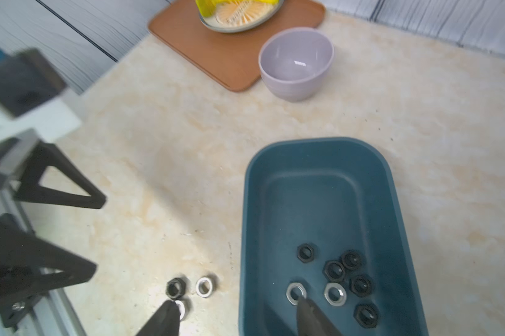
> The black nut @ column 365, row 312 gets reached by a sideways scan starting at the image centre if the scan goes which way, left or right?
right
> If the shiny silver nut @ column 336, row 295 slid sideways at a constant speed, which way, left or right, would get it out of the photo sooner?
right
